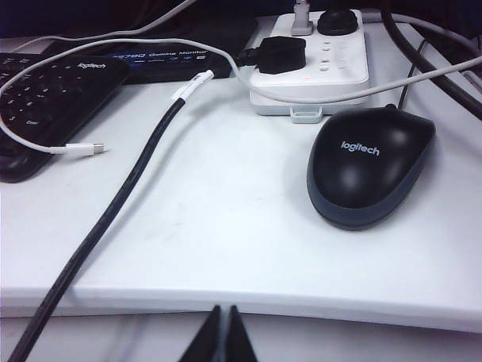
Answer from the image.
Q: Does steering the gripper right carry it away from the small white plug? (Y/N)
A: Y
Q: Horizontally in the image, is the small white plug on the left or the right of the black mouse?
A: left
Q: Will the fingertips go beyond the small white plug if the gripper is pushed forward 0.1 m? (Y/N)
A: N
